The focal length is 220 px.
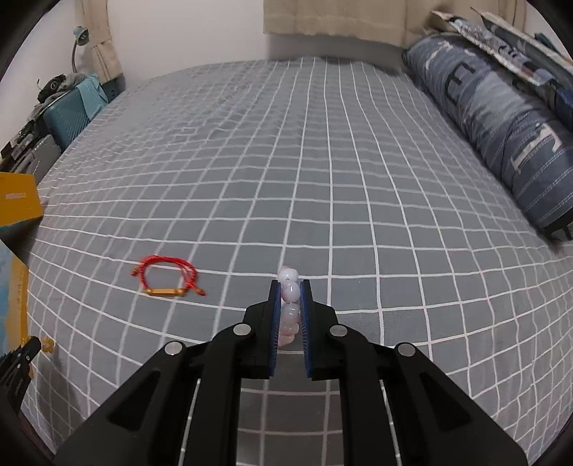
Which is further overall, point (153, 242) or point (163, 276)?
point (153, 242)

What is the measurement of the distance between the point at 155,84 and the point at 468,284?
1.22m

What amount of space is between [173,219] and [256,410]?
24.5 centimetres

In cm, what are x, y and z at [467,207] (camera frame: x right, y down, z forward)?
(29.2, -4.4, 27.8)

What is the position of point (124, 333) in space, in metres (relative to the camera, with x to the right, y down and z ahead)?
(-0.173, 0.103, 0.162)

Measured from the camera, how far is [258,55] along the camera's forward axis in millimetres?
726

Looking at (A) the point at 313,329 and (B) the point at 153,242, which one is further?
(B) the point at 153,242

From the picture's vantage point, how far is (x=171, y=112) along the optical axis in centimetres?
54.2

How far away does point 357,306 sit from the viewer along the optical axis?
0.625 ft

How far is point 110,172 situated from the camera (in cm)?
35.8

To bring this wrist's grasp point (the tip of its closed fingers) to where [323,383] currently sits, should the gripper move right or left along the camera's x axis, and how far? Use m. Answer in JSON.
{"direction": "right", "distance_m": 0.025}

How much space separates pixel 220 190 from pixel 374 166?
0.25m

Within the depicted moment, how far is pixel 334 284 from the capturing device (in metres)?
0.21

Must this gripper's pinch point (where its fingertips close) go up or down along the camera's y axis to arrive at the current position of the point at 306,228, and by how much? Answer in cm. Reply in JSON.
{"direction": "up", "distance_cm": 4.3}

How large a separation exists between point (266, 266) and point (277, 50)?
951 mm

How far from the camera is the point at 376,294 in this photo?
19.7cm

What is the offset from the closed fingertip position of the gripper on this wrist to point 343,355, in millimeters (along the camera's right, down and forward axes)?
(16, 4, -65)

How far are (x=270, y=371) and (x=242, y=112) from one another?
0.57 m

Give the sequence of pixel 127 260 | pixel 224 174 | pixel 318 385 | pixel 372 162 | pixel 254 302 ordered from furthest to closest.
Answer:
pixel 372 162, pixel 224 174, pixel 127 260, pixel 254 302, pixel 318 385

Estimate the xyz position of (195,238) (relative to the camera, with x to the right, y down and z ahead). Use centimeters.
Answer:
(-11.4, 0.6, 24.4)

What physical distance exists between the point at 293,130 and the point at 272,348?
1.438 feet

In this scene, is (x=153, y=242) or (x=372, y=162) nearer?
(x=153, y=242)

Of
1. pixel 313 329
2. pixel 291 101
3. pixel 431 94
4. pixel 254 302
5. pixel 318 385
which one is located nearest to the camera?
pixel 313 329

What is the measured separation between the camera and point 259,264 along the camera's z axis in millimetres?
222

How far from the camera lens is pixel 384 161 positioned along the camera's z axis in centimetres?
35.5

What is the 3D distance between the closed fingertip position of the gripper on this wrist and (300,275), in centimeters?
8.5

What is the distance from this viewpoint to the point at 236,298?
0.649 ft
